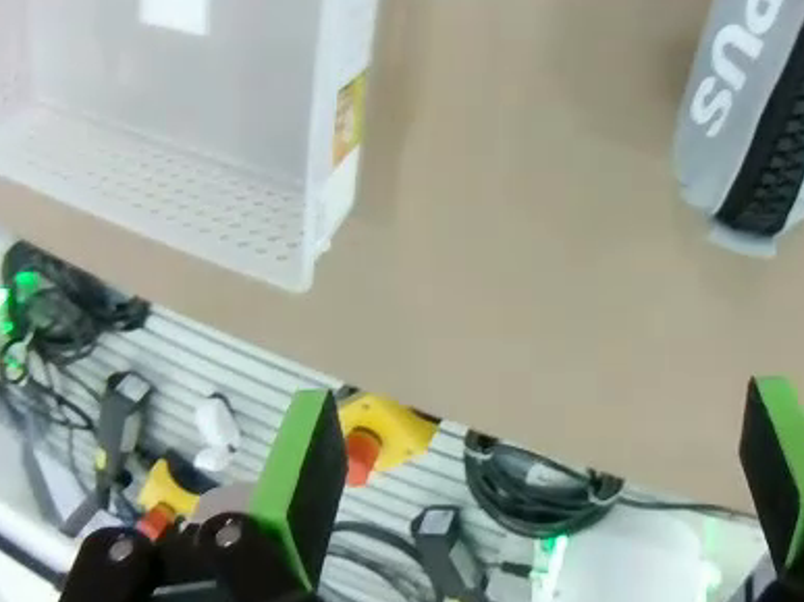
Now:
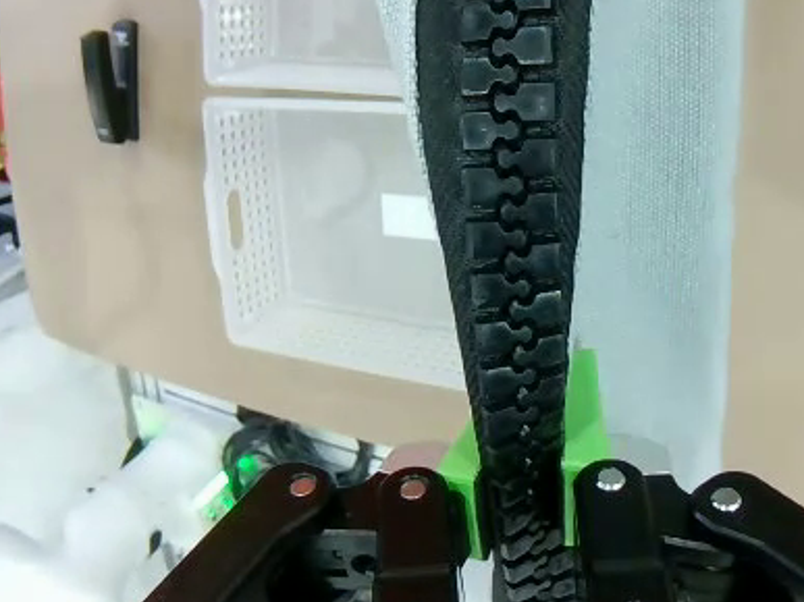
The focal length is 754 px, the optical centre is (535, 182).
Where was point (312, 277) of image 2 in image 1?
[62, 71]
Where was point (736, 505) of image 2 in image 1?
on the gripper
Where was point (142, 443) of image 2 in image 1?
out of view
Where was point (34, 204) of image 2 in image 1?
out of view
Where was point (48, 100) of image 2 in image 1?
out of view
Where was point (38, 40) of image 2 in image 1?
out of view
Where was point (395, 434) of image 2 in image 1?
[153, 285]
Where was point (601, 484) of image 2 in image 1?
on the gripper
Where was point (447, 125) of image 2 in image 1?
on the gripper
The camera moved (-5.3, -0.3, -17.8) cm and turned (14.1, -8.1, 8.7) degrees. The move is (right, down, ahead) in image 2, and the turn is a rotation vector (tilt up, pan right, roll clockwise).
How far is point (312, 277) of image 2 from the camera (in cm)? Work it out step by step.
Same point in image 1: (62, 71)
Lens distortion: too large to triangulate
Depth: about 65.3 cm
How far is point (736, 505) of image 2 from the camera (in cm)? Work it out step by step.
Same point in image 1: it moves with the camera, so can't triangulate
Depth: about 9.7 cm
